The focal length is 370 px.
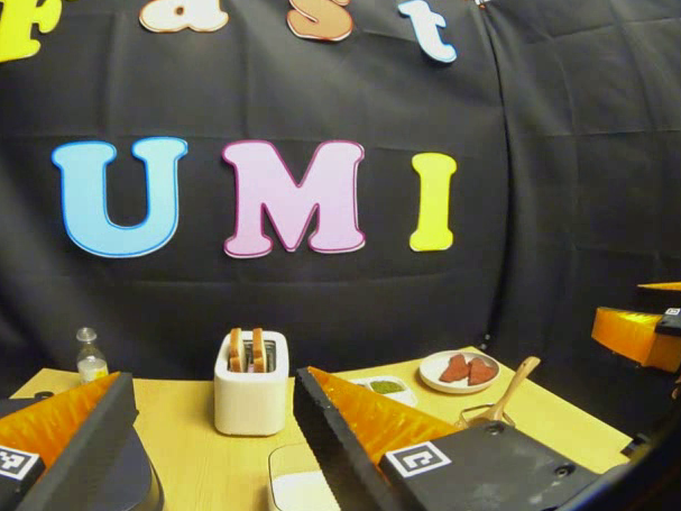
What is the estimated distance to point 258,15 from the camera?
0.682 meters

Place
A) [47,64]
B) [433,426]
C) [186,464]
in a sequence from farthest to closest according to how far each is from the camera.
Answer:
[47,64]
[186,464]
[433,426]

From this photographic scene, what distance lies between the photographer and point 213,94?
0.710 m

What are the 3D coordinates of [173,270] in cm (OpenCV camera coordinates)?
(-36.8, 4.3, 73.6)

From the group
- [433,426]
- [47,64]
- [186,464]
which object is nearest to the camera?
[433,426]

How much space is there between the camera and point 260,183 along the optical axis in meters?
0.777

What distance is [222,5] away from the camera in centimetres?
66.6

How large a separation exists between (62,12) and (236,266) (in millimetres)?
923

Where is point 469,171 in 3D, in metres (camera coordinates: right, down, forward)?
(0.367, -0.238, 0.915)

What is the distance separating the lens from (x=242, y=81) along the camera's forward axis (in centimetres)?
72.3

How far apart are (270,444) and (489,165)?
0.930m

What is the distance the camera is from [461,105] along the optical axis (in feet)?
2.976

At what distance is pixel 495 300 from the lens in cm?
99.1

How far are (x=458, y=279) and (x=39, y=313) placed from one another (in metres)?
1.058

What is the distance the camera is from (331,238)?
83.9 cm

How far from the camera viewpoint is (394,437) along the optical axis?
86 mm

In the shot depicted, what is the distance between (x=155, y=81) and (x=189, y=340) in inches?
28.04

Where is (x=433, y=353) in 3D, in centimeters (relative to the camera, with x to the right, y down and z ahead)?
(26.6, 29.4, 91.7)

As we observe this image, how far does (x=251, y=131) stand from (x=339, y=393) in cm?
75.7

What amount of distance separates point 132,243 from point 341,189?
505mm

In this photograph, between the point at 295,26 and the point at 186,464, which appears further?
the point at 295,26

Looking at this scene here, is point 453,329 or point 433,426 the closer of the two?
point 433,426

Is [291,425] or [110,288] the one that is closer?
[291,425]
